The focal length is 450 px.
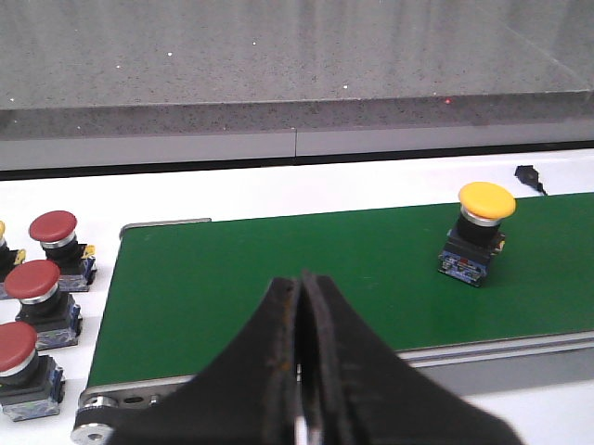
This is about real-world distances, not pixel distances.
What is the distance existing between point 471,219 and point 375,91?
27.4 centimetres

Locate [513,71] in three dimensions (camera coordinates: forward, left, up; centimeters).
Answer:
(60.8, -28.6, 17.2)

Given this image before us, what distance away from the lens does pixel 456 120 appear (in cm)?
57.9

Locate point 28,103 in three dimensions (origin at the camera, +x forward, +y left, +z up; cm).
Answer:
(51.9, 30.5, 11.2)

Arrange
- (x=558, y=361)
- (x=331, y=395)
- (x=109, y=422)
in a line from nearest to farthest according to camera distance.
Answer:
(x=331, y=395) → (x=109, y=422) → (x=558, y=361)

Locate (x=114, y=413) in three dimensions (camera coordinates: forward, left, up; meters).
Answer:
(0.276, 0.110, -0.128)

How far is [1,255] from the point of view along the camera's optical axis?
39.9 centimetres

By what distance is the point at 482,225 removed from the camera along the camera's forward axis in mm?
326

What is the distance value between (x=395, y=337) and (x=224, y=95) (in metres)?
0.351

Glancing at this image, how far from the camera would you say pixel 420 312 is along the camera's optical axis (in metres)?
0.334

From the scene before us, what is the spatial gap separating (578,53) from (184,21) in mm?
605

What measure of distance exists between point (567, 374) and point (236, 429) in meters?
0.404

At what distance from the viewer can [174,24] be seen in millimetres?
737

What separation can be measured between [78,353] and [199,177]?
10.12 inches

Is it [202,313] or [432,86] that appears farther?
[432,86]

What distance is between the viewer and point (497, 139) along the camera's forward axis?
0.623 meters

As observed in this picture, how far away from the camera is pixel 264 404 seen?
0.202ft

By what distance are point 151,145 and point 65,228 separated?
0.199 meters

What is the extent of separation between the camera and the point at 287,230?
402 millimetres

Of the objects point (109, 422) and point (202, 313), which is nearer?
point (109, 422)

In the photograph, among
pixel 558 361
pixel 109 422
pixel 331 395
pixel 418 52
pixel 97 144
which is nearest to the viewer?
pixel 331 395

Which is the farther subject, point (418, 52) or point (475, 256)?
point (418, 52)

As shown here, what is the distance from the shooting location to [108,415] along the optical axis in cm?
27.3
